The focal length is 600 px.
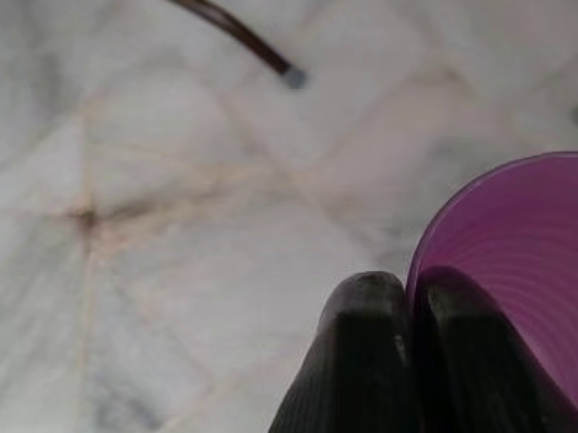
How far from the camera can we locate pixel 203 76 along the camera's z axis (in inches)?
32.74

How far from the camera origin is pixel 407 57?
81.8cm

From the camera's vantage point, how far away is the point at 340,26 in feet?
2.743

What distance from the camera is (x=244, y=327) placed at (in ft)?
2.342

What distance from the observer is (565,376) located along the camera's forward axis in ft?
0.406

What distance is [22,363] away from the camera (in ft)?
2.384

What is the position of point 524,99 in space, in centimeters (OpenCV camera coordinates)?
(32.1, -16.0, 78.9)

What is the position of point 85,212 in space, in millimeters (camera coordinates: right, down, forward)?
(-252, -4, 785)

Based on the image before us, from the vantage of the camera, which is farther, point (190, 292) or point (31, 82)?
point (31, 82)

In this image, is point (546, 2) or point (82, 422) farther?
point (546, 2)

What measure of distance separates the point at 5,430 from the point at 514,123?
0.731 meters

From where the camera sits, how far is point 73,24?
87.7cm

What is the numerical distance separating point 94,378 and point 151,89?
1.246 ft

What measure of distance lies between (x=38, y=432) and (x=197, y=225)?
0.972 feet

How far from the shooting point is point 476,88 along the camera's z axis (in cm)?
80.0

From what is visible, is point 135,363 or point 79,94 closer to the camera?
point 135,363

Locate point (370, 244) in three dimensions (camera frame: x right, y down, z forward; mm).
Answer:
(104, 35, 749)

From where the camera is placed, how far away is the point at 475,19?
822 millimetres

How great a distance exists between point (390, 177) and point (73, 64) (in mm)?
457

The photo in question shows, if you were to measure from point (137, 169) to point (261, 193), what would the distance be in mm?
163

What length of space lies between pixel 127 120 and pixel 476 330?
0.805 metres
